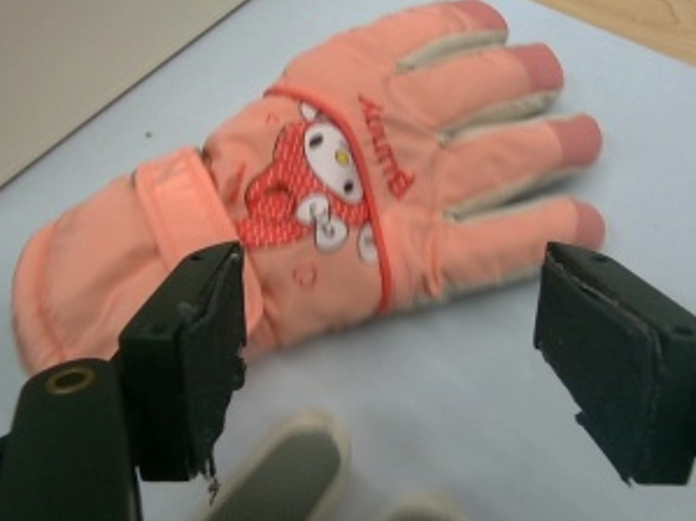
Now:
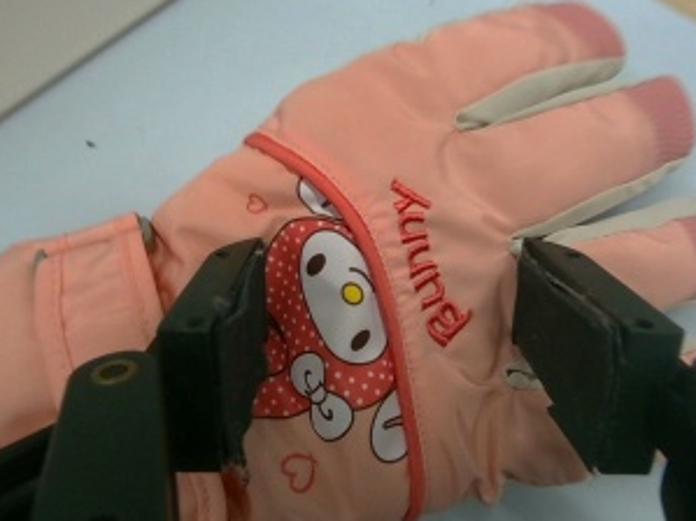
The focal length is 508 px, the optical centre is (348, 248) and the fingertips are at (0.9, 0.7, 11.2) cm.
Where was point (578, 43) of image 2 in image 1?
[472, 21]
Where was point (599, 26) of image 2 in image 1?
[486, 11]
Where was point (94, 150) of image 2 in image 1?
[151, 137]
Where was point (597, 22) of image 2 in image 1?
[485, 9]
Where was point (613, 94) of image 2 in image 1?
[498, 50]
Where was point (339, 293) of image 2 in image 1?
[333, 157]
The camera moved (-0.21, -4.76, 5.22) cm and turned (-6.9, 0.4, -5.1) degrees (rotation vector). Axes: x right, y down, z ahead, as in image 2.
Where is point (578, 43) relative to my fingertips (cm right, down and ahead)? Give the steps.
Match in image 1: (472, 21)
Lens distortion: small
Without the rotation = (472, 21) rotated by (6.9, -0.4, 5.1) degrees = (500, -43)
Disparity in y = -43 - 43 = -86 px
Pixels from centre = -43 - 248 = -291 px
Depth = (focal length * move down - pixels from centre * move ahead) / disparity = (508 * (-4.76) - (-291) * 5.22) / (-86) = (-2418.08 - (-1519.02)) / (-86) = -899.06 / (-86) = 10.5 cm
Right of the camera = (x - centre x) * depth / focal length = (578 - 348) * 10.5 / 508 = 4.8 cm
Down from the camera = (y - centre y) * depth / focal length = (43 - 248) * 10.5 / 508 = -4.2 cm
From the fingertips = (right, down, depth) - fingertips = (4.8, -4.2, 10.5) - (0.9, 0.7, 11.2) = (3.9, -4.9, -0.7) cm
Is that point where the fingertips would close? no
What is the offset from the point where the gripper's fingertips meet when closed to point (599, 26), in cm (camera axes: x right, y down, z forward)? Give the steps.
Match in image 1: (486, 11)
Lens distortion: small
Without the rotation = (486, 11) rotated by (6.9, -0.4, 5.1) degrees = (516, -53)
Disparity in x = 516 - 599 = -83 px
Pixels from centre = 516 - 348 = 168 px
Depth = (focal length * move right - pixels from centre * move ahead) / disparity = (508 * (-0.21) - 168 * 5.22) / (-83) = (-106.68 - 876.96) / (-83) = -983.64 / (-83) = 11.9 cm
Right of the camera = (x - centre x) * depth / focal length = (599 - 348) * 11.9 / 508 = 5.9 cm
Down from the camera = (y - centre y) * depth / focal length = (26 - 248) * 11.9 / 508 = -5.2 cm
From the fingertips = (right, down, depth) - fingertips = (5.9, -5.2, 11.9) - (0.9, 0.7, 11.2) = (5.0, -5.9, 0.7) cm
Is that point where the fingertips would close? no
